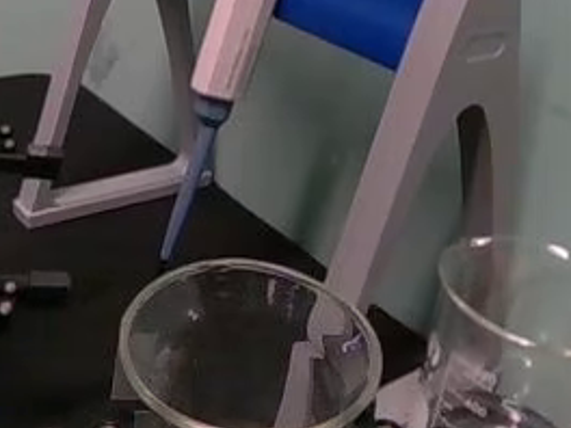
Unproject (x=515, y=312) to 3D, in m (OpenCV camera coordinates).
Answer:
(0.114, 0.048, 0.449)

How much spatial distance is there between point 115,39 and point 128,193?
21.4 cm

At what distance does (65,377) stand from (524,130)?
0.936 ft

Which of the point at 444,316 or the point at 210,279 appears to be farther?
the point at 444,316

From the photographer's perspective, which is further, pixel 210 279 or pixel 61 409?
pixel 61 409

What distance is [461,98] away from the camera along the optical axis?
0.383m

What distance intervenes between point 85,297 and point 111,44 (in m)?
0.342

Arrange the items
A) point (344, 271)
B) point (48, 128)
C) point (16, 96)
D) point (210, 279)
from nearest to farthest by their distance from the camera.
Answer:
point (210, 279) → point (344, 271) → point (48, 128) → point (16, 96)

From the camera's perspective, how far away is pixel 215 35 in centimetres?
42.8

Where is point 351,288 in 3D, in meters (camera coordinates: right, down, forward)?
(0.029, 0.033, 0.400)

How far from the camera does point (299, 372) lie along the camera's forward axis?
18.1 centimetres

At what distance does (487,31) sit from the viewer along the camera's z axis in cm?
37.2

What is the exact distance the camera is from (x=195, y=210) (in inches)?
26.35

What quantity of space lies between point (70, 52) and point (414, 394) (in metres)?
0.309

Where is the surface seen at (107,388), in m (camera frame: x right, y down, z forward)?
(-0.099, 0.095, 0.477)

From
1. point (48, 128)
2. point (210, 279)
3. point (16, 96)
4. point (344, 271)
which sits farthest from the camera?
point (16, 96)

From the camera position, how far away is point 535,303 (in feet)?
1.458

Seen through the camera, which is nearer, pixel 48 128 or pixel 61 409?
pixel 61 409

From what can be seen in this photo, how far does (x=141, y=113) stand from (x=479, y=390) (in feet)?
1.576

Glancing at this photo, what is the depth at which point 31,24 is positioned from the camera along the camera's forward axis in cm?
93.7

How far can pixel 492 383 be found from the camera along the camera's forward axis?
15.37 inches

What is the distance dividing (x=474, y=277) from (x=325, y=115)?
0.638 ft

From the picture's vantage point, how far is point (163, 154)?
29.48 inches
